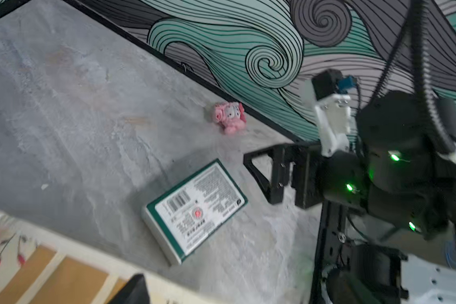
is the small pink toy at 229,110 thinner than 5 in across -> Yes.
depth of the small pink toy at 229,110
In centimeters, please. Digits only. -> 55.1
